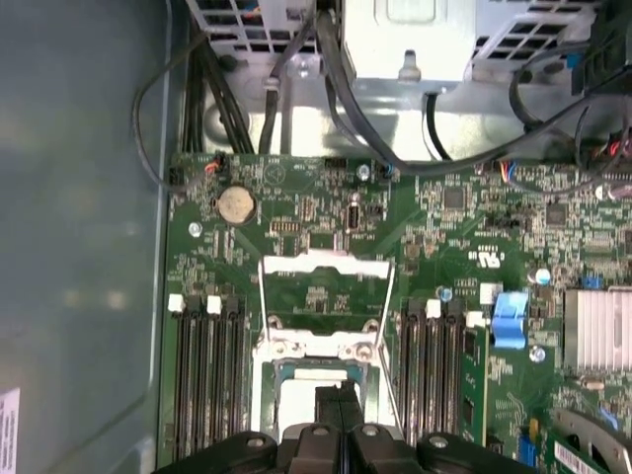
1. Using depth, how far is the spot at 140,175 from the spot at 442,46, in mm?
149 millimetres
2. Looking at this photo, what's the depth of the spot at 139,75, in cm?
19.0 centimetres
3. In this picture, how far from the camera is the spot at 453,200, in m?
0.221 metres
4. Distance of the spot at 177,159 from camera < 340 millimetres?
yes
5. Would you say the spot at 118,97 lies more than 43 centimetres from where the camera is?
no
